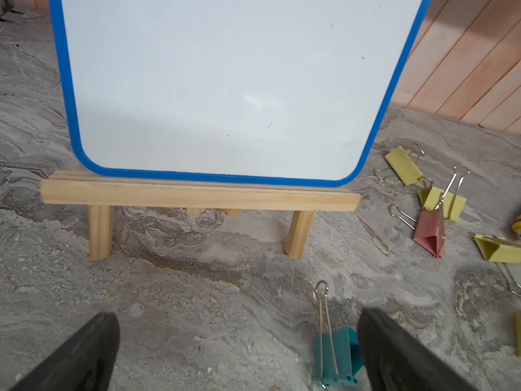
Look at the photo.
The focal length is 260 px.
**how much to nudge the hand left or right for the wooden easel at (74, 188)
A. left 0.101m B. right 0.101m**
A. left 0.101m

**how much to nudge the hand left or right for the blue clip at (349, 361)
A. left 0.074m B. right 0.074m**
B. right 0.074m

**how much to nudge the hand left or right for the whiteboard at (233, 52)**
left 0.003m

**In the tool frame, what's the up/down move from the current aim to the blue clip at (349, 361)?
A. down 0.092m B. up 0.092m**
A. down 0.092m

**how much further forward from the jaw tips to the whiteboard at (233, 52)
A. 0.038m B. 0.098m C. 0.024m D. 0.061m**
B. 0.098m

